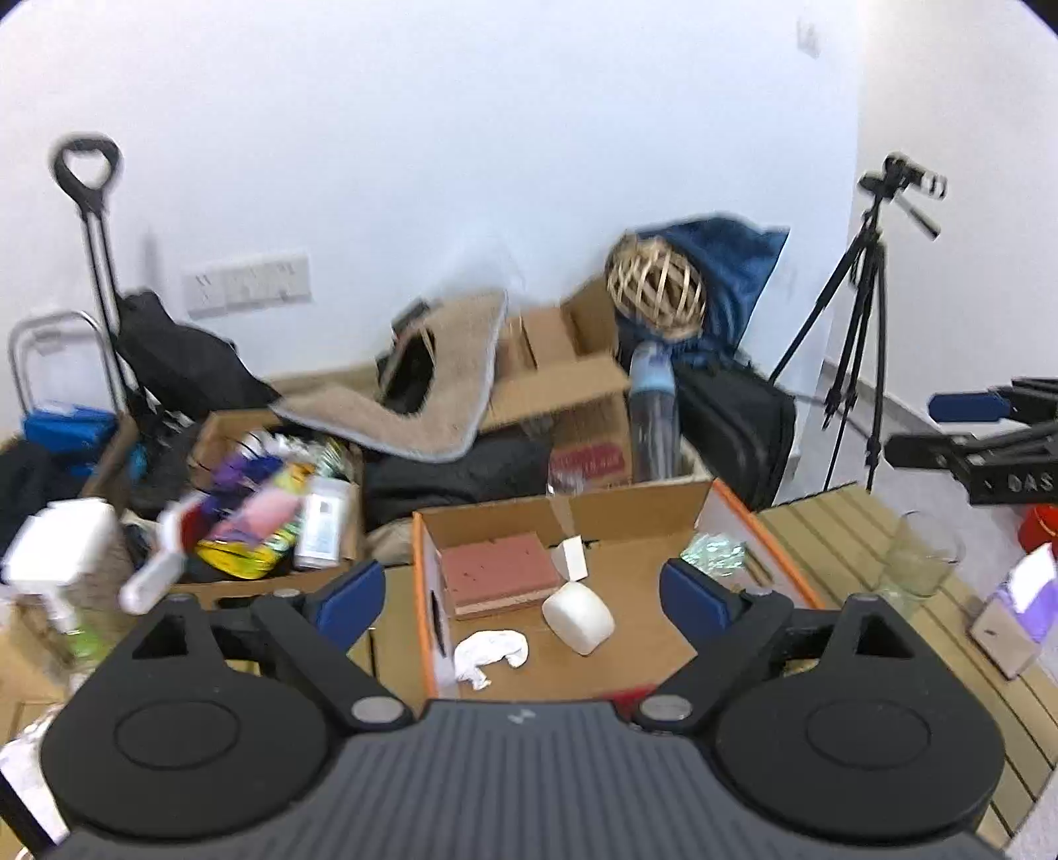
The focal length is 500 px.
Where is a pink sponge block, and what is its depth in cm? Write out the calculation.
Position in the image: (504, 574)
Edges: (445, 585), (553, 565)
Size in the image = √((553 - 445)² + (585 - 565)²) = 110 px
True size ≈ 10.3 cm
Distance from the camera = focal length · true size / size in the image = 500 · 10.3 / 110 = 46.8 cm
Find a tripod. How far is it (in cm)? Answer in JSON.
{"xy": [861, 264], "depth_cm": 88.8}
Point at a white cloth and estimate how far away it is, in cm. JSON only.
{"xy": [487, 646], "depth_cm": 39.2}
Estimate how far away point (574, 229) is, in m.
0.919
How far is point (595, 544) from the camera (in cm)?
53.3
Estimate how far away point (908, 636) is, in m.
0.067
